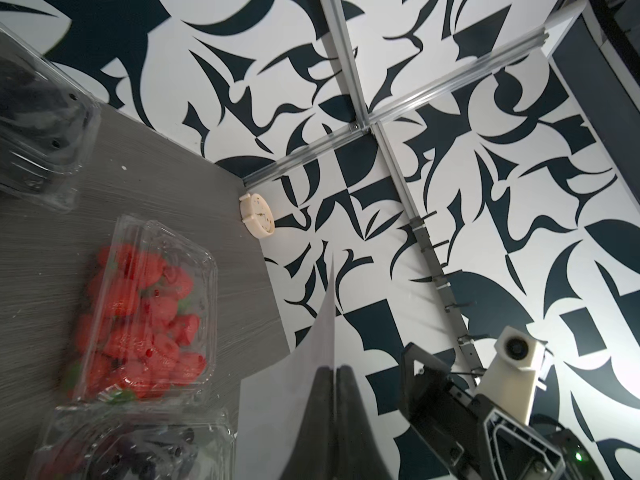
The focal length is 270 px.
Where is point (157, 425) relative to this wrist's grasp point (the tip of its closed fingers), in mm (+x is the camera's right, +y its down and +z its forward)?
(-46, -2, -24)

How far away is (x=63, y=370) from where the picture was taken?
28.9cm

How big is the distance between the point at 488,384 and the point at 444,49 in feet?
2.28

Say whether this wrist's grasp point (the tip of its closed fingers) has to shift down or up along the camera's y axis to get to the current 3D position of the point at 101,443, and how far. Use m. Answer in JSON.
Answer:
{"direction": "down", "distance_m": 0.116}

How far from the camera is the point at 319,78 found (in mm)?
607

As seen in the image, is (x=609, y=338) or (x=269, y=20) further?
(x=609, y=338)

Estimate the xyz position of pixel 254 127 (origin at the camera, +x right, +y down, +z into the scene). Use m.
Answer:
(-0.167, -0.273, 0.686)

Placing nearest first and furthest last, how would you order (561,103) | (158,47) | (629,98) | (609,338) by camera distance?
(158,47)
(609,338)
(561,103)
(629,98)

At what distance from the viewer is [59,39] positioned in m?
0.38

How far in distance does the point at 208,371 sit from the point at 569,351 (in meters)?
0.78

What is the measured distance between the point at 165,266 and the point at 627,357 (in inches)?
37.28

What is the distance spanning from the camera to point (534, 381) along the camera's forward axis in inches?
9.80

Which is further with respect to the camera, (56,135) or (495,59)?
(495,59)

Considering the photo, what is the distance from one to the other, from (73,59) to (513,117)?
3.078ft

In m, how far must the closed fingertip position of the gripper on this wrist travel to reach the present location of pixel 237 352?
0.51

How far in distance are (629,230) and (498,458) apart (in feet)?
2.84

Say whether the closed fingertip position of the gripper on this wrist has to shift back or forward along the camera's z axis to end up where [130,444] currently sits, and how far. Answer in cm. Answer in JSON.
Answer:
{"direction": "back", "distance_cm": 3.0}

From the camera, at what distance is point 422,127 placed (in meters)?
0.77

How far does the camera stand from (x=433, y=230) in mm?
733

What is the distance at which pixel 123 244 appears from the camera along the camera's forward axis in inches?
13.02

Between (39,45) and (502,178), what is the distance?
0.93 m

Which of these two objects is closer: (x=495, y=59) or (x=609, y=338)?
(x=609, y=338)

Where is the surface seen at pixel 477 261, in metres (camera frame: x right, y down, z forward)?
(0.416, 0.051, 0.692)

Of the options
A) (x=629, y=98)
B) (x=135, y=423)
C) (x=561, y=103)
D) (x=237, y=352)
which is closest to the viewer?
(x=135, y=423)

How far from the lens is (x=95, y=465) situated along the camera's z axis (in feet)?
0.76

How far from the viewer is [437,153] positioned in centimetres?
74.8

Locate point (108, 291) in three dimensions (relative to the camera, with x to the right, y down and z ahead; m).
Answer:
(-0.230, 0.052, 0.303)
